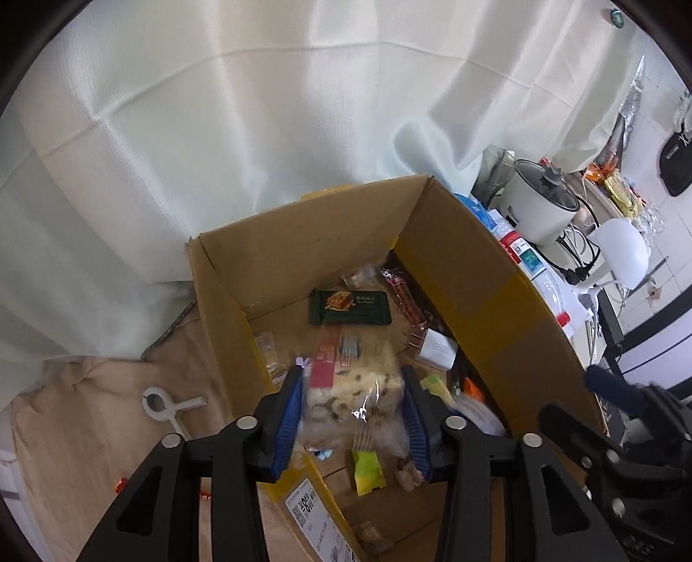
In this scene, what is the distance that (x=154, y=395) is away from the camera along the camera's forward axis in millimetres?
251

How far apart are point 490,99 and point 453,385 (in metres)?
0.395

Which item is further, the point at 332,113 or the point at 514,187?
the point at 514,187

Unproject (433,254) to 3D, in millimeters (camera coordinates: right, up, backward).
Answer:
(94, 53, -286)

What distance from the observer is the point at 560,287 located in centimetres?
35.5

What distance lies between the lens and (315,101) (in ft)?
0.600

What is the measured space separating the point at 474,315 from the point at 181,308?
1.203 feet

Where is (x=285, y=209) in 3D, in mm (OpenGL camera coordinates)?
(-52, 74, -202)

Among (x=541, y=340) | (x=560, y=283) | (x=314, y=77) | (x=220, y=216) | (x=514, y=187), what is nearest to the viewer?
(x=314, y=77)

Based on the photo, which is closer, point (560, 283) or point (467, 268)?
point (467, 268)

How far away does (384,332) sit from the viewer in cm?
32.6

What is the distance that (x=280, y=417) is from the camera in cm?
8.1

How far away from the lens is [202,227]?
0.683 feet

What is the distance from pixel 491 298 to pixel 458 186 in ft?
0.833

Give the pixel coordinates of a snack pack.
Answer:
(353, 391)

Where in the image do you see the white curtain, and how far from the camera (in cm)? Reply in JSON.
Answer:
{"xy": [259, 129], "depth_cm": 19.8}

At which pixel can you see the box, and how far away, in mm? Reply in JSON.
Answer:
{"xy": [484, 298], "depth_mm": 244}

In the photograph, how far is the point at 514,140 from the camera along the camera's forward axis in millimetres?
433

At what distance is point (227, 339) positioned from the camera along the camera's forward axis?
0.178m
